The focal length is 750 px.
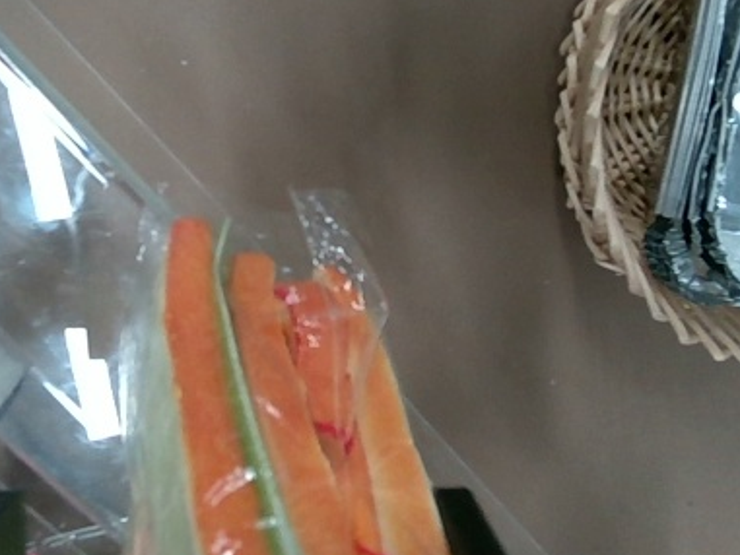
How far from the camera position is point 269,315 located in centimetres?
17.0

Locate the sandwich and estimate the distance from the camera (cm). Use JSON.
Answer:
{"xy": [284, 505], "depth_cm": 13.2}

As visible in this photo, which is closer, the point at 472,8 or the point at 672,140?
the point at 672,140

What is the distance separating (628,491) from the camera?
0.426 metres

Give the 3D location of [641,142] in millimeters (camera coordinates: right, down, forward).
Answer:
(126, -64, 363)

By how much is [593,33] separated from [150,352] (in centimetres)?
23.2

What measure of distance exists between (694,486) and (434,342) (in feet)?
0.567

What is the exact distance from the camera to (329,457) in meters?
0.143

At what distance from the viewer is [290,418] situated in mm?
147

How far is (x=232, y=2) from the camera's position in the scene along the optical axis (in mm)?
320

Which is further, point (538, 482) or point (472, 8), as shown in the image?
point (538, 482)

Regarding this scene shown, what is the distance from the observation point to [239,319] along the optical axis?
0.544ft

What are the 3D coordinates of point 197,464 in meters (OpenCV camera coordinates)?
(-0.032, 0.035, 0.139)

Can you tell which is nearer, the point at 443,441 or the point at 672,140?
the point at 672,140

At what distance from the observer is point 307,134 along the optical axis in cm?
34.2

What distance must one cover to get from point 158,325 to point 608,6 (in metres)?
0.214

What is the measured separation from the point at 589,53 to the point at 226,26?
0.153 meters

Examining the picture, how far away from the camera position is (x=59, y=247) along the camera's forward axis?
0.655ft
